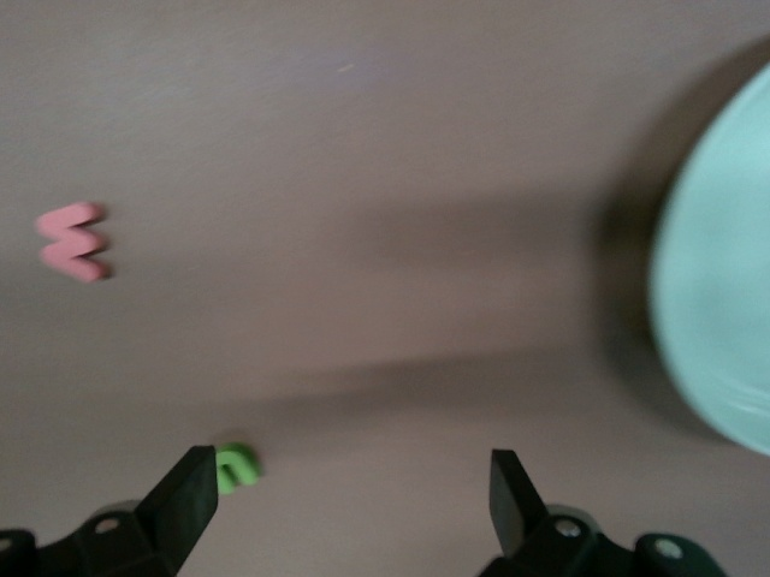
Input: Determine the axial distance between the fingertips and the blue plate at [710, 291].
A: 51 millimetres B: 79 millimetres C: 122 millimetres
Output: A
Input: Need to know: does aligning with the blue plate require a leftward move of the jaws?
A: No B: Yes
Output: A
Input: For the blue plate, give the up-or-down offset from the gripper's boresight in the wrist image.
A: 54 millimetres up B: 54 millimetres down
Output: A
